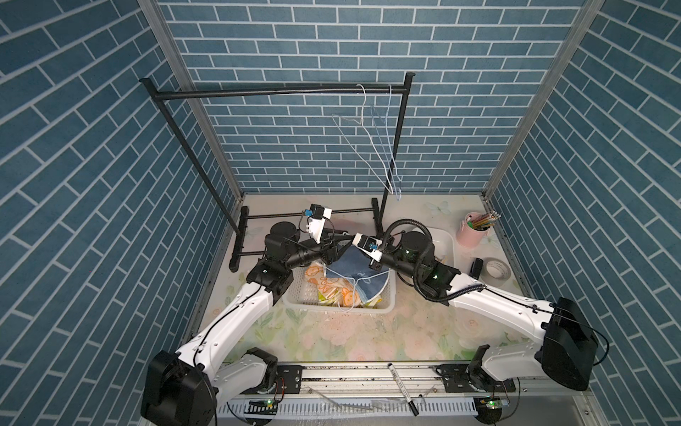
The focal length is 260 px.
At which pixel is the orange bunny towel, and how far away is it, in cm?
(344, 291), 82.5 cm
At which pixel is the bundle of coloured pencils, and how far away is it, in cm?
(487, 219), 93.3 cm
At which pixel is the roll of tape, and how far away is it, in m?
(494, 272), 0.986 m
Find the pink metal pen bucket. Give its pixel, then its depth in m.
(470, 238), 1.018 m
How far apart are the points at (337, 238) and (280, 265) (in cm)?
15.0
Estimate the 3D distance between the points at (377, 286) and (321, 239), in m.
0.319
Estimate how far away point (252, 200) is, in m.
1.228
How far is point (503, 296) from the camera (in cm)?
50.1
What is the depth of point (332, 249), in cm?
64.9
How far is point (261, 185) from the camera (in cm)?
123.0
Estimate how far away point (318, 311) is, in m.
0.879
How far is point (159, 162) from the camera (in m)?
0.745
